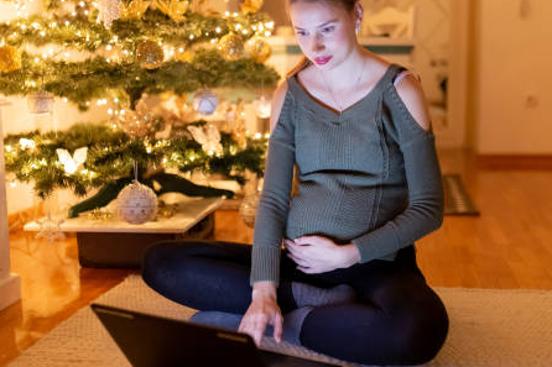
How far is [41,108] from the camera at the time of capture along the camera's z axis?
97.6 inches

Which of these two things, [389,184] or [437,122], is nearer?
[389,184]

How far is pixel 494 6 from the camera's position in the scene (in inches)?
195

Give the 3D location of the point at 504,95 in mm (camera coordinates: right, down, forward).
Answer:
(1480, -570, 5053)

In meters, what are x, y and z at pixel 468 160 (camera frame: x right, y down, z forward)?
(1.30, -0.16, 5.29)

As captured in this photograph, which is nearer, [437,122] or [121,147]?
[121,147]

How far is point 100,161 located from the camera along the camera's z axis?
2565 millimetres

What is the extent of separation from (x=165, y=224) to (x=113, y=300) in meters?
0.43

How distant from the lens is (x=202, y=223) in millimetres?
2829

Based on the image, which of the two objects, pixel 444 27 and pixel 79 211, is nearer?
pixel 79 211

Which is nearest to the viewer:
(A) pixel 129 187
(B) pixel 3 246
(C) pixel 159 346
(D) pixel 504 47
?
(C) pixel 159 346

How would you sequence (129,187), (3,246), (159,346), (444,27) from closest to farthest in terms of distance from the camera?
(159,346) → (3,246) → (129,187) → (444,27)

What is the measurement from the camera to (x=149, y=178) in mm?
2761

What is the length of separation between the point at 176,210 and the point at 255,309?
1317 mm

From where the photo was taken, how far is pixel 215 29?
106 inches

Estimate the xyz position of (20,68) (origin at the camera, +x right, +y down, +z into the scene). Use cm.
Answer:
(-82, -37, 249)

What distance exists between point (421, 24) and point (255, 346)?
5078mm

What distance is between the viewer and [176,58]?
2.74 meters

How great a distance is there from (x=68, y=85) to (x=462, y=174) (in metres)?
2.75

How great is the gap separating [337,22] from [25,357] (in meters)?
0.99

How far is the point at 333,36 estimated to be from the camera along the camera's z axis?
1.51m

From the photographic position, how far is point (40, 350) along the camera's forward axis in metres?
1.76

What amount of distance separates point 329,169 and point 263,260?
0.78 ft
